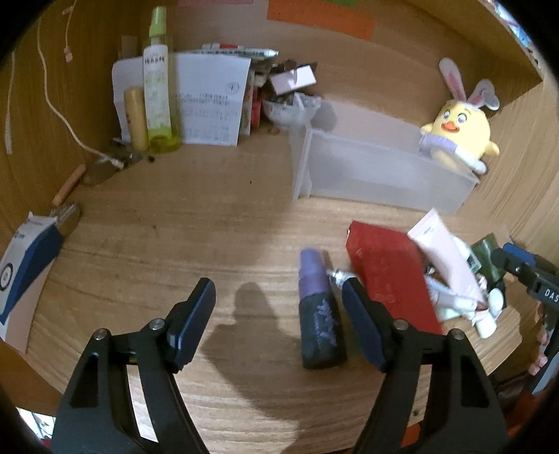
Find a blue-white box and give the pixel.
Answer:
[24,265]

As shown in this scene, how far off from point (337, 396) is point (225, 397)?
0.07 m

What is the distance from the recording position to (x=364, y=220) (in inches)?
8.49

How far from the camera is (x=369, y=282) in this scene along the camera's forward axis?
120 mm

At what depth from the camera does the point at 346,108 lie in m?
0.29

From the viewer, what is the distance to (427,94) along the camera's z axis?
34.5 centimetres

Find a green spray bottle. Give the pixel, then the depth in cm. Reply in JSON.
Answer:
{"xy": [159, 87], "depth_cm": 20.1}

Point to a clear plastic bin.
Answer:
[384,175]

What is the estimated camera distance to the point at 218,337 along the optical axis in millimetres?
121

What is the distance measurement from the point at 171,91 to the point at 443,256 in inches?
14.12

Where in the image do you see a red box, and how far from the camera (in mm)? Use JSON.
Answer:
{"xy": [391, 279], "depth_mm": 122}

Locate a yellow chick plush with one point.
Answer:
(458, 129)

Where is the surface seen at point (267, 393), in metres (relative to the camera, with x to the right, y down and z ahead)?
(-0.007, 0.099, 0.099)

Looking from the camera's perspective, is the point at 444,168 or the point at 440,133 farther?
the point at 440,133

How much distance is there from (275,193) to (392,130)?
25.4 cm

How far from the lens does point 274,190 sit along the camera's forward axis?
23.3cm

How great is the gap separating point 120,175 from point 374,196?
1.062 ft

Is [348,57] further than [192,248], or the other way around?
[348,57]

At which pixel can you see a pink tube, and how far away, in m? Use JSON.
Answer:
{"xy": [444, 258], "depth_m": 0.144}

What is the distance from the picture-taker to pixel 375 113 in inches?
11.44

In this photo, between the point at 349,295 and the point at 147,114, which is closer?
the point at 349,295

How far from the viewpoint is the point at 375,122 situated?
0.30 meters

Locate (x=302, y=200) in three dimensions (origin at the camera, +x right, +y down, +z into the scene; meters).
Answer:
(0.025, -0.027, 0.225)
